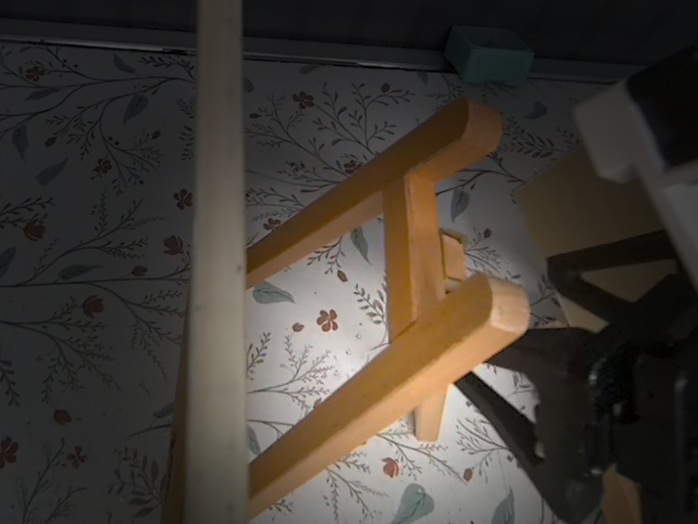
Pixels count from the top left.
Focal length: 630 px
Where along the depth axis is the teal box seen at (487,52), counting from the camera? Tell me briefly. Around 587 mm.
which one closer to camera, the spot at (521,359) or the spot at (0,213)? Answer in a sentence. Pretty sure it's the spot at (521,359).
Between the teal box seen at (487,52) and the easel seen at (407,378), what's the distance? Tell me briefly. Looks like 427 mm.
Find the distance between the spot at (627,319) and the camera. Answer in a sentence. The depth is 246 mm.
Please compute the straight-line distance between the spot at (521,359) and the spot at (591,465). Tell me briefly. Looks like 37 mm.
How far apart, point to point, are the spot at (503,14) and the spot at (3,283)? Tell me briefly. About 490 mm.
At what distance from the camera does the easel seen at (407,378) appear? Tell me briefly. Estimated at 229 mm.
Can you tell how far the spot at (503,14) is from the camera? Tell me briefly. 615 mm, roughly.
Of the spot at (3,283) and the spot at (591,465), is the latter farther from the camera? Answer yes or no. No.
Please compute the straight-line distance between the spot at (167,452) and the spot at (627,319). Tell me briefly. Looks like 281 mm.
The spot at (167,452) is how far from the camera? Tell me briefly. Looks like 405 mm.
